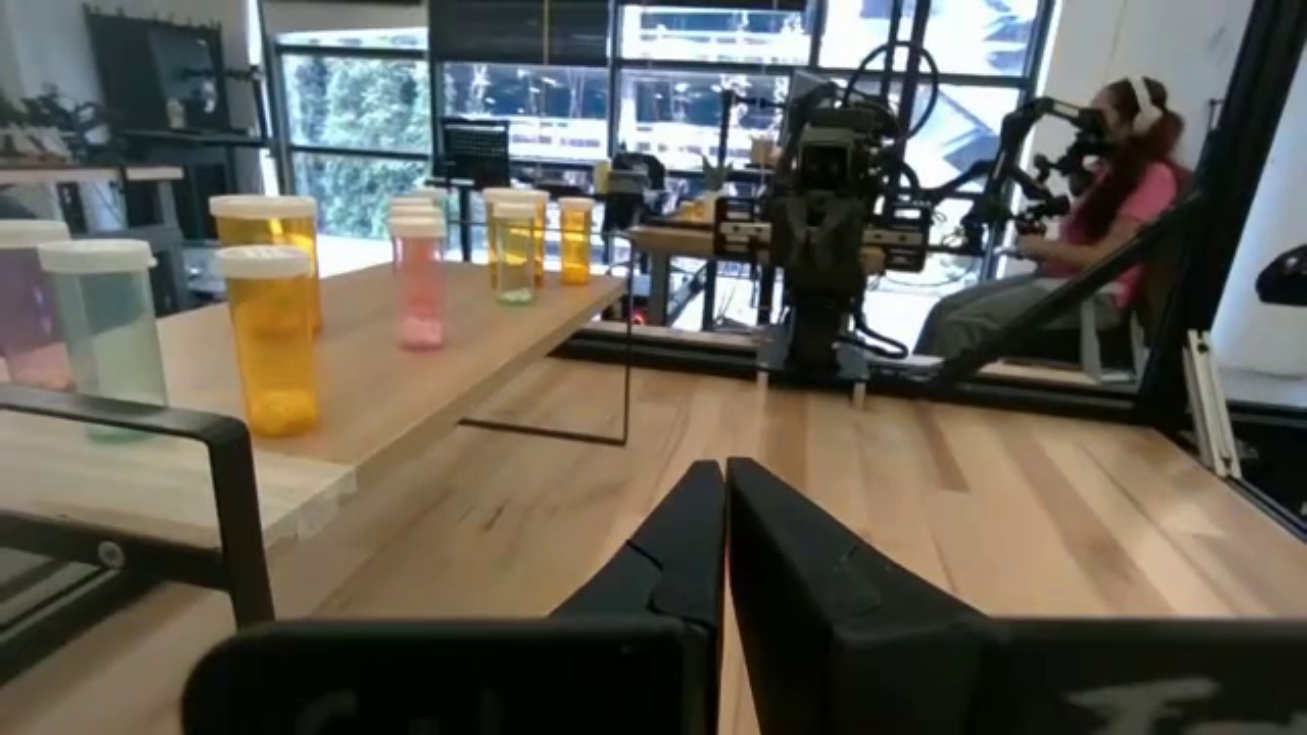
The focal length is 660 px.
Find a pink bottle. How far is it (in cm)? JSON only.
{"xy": [415, 231], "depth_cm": 30.9}
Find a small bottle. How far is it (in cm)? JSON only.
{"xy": [266, 272], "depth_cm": 20.9}
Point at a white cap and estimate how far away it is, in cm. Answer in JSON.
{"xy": [88, 256], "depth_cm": 19.8}
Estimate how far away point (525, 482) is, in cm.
50.4
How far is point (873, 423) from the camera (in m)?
0.660
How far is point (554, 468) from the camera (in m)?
0.529
